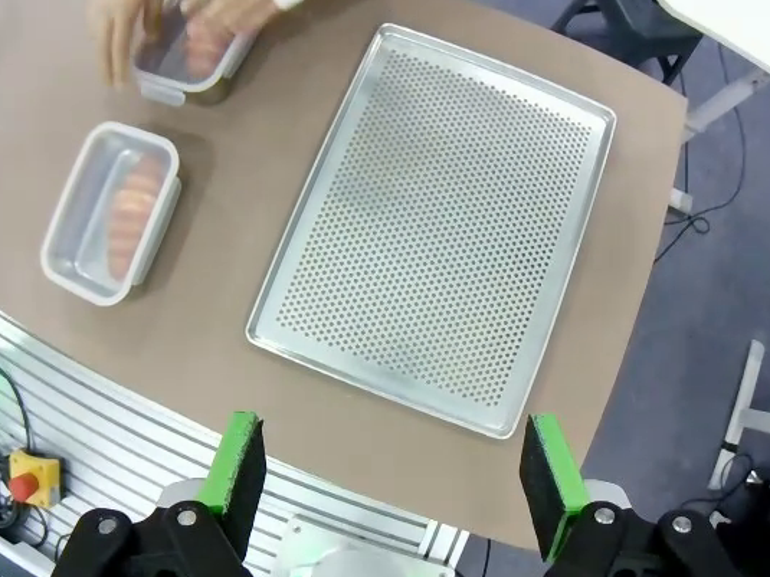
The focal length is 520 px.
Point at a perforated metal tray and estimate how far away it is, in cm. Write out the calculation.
Position in the image: (438, 220)
Edges: (309, 178), (569, 278)
Span in the image = √((569 − 309)² + (278 − 178)²) = 279 px
True span ≈ 31.1 cm
Distance from the camera = focal length × true span / span in the image = 520 × 31.1 / 279 = 58.0 cm
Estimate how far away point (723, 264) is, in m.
1.462
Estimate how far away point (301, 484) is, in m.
0.669
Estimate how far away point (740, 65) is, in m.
1.525
